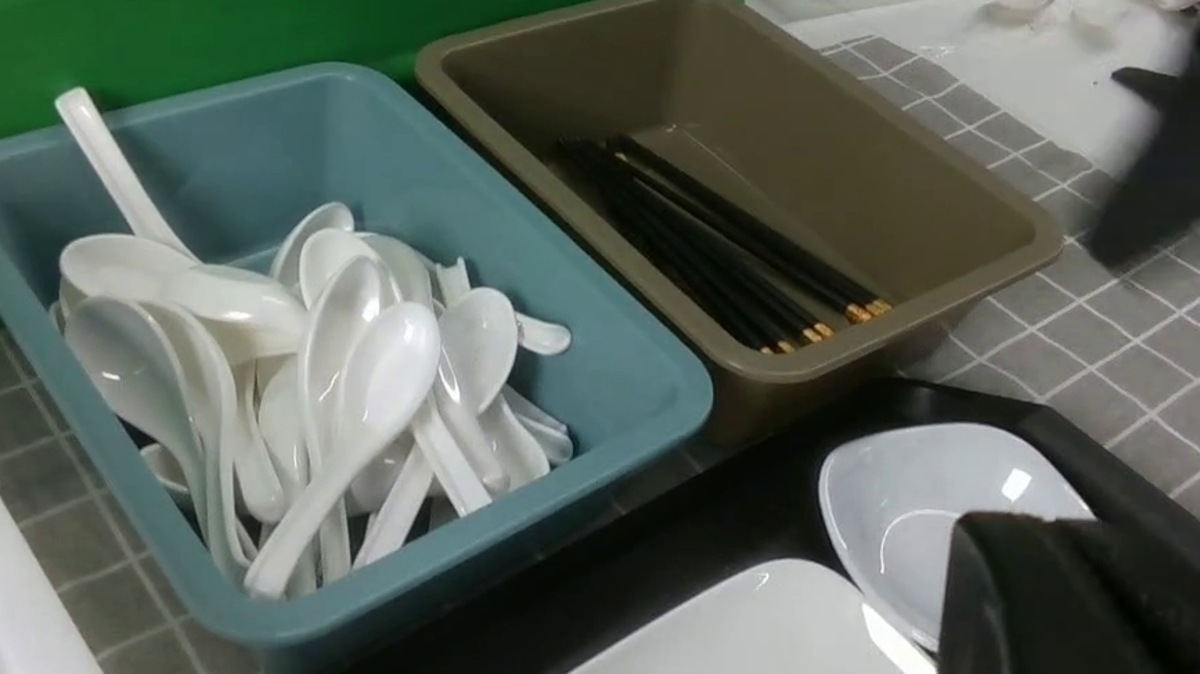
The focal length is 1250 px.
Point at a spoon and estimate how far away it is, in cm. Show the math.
Location: (79, 115)
Edge pixels: (64, 92), (163, 244)
Size in pixels = √((163 - 64)² + (244 - 92)²) = 181 px
True size ≈ 8.2 cm
Depth = focal length × true size / size in pixels = 1250 × 8.2 / 181 = 56.6 cm
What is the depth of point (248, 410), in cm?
53.3
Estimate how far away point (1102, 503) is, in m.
0.58
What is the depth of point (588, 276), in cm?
56.1
